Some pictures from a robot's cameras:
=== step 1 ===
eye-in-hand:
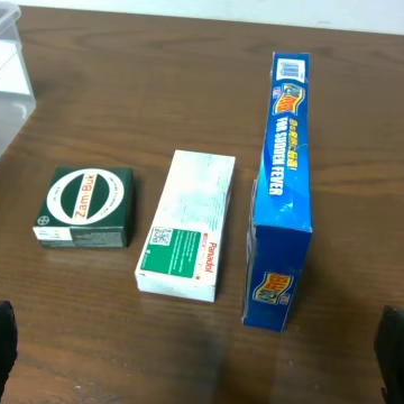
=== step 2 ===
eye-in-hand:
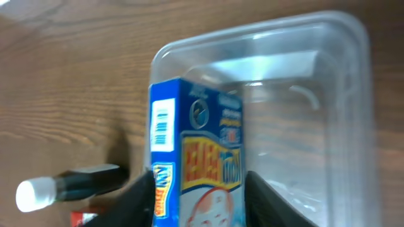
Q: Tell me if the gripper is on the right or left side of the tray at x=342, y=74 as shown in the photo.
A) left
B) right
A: A
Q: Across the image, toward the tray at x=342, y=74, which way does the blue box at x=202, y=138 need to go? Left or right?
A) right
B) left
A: A
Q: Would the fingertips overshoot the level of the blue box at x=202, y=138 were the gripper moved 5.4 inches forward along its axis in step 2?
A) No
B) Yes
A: B
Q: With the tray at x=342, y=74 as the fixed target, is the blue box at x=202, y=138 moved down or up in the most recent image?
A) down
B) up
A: B
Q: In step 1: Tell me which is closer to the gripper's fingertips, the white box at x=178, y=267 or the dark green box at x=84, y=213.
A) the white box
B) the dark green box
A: A
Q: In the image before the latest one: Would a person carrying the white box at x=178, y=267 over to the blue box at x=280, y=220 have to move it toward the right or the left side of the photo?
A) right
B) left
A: A
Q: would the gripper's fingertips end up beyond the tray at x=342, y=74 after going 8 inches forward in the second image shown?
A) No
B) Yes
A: B
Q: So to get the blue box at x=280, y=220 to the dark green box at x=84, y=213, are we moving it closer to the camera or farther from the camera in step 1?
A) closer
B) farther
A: B
